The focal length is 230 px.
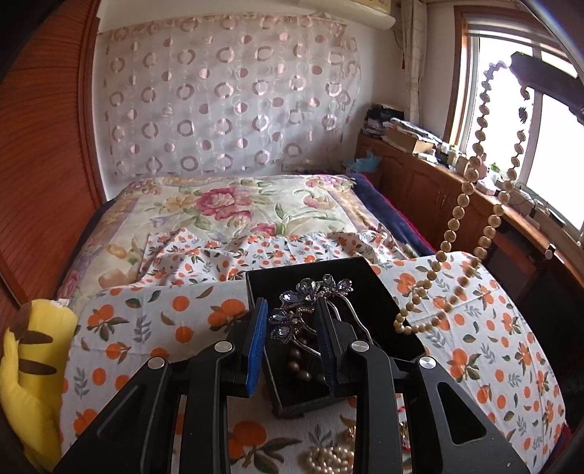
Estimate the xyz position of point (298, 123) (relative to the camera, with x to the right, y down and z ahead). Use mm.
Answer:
(58, -1105, 1761)

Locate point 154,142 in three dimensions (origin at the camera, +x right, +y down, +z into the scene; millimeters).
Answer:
(-1164, -899, 1488)

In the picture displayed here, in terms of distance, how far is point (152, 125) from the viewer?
4.576 feet

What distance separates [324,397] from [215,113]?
1956 mm

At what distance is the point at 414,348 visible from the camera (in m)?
0.160

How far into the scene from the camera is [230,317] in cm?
22.9

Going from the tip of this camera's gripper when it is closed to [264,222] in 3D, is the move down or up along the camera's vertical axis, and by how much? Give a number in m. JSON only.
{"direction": "up", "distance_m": 0.139}

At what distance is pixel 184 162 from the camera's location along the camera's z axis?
5.549 ft

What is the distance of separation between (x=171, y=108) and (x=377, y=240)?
1803mm

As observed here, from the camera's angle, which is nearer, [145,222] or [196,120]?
[145,222]

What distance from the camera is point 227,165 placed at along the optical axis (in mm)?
1845

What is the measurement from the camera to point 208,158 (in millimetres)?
1748

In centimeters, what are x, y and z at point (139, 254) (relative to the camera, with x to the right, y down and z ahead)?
(-51.9, 2.1, 64.4)

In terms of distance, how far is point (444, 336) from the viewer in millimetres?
219

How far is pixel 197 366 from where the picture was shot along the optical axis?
63 millimetres

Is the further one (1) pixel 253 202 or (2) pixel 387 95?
(2) pixel 387 95

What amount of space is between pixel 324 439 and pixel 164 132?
2064mm

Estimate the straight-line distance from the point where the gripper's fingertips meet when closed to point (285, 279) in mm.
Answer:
90

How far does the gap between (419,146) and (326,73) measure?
3.299 feet

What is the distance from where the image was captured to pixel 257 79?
143.3 centimetres

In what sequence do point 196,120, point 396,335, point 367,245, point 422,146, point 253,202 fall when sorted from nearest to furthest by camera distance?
point 396,335
point 367,245
point 253,202
point 422,146
point 196,120

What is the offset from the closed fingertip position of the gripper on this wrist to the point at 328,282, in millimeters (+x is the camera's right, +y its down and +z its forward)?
(26, -11, 22)

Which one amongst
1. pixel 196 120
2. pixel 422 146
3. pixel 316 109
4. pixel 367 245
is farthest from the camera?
pixel 316 109

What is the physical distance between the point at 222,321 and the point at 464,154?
1922 millimetres

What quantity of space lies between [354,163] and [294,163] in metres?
0.587

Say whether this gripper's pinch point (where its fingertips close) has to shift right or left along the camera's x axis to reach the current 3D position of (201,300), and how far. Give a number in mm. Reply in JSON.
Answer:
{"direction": "left", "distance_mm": 104}

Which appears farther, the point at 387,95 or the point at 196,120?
the point at 387,95
